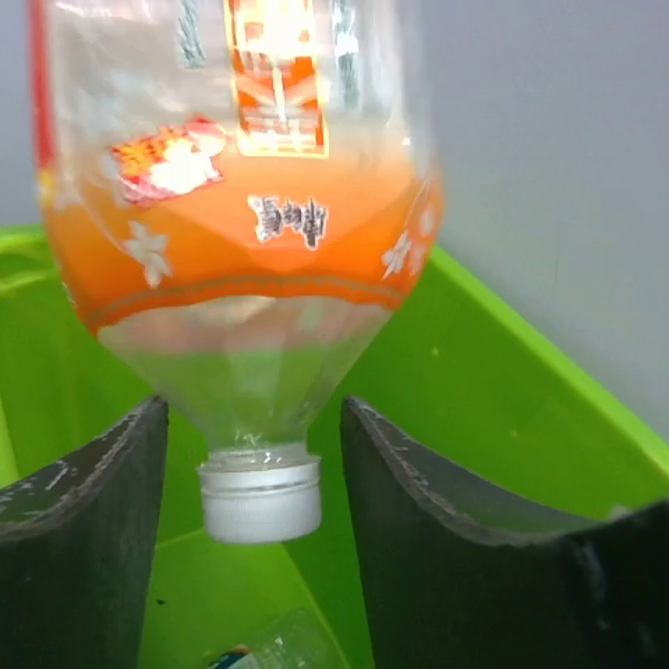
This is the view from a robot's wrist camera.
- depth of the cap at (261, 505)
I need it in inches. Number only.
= 5
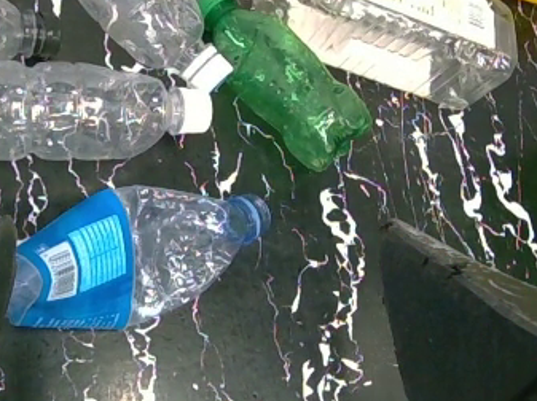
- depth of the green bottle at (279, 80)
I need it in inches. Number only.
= 17
